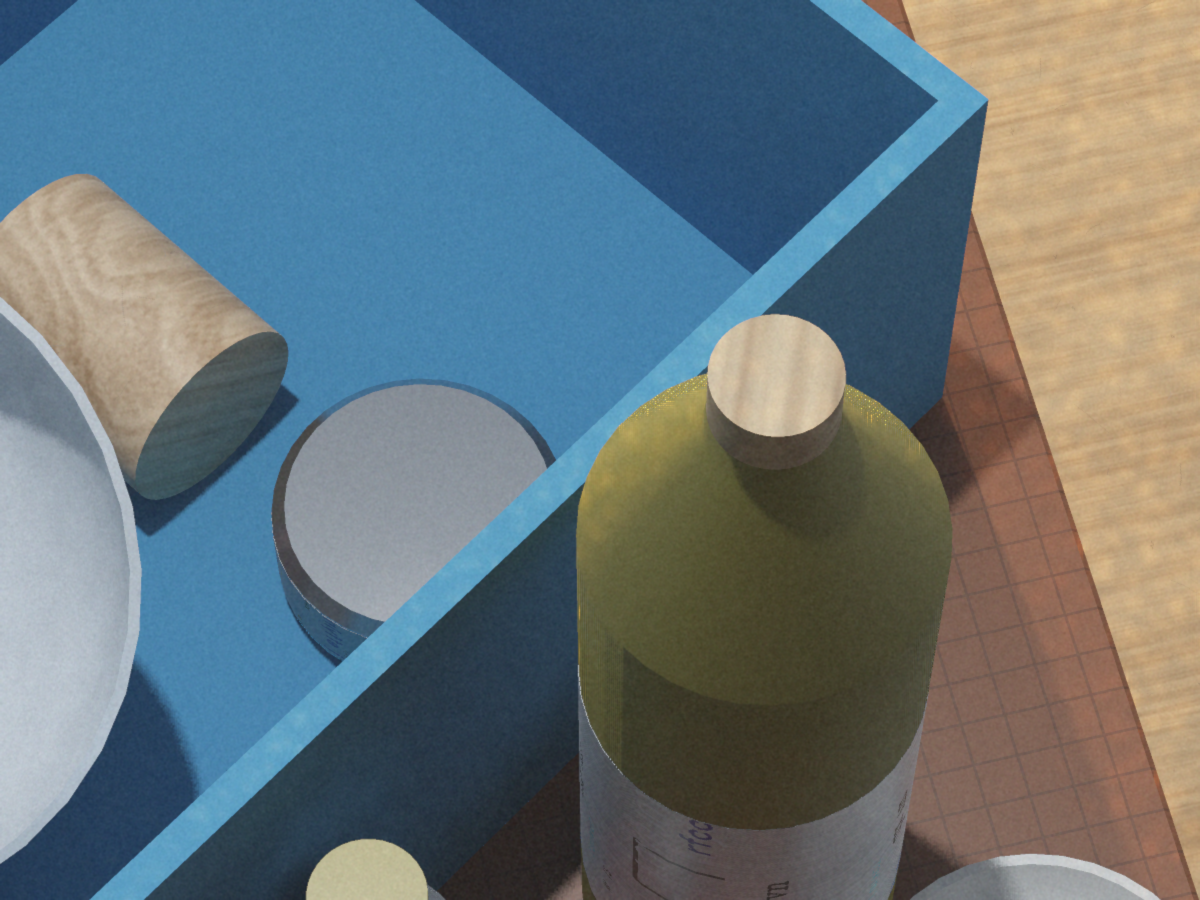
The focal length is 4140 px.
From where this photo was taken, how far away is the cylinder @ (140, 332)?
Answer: 1184mm
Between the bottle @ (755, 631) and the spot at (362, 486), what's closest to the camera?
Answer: the bottle @ (755, 631)
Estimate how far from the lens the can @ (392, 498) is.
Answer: 1189mm
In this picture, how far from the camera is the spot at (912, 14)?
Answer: 2212mm
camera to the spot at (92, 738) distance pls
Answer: 1080mm
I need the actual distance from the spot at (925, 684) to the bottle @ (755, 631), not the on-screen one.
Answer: 83mm
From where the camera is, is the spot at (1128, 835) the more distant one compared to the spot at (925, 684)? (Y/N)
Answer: Y
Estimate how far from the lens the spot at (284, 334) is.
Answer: 1253mm
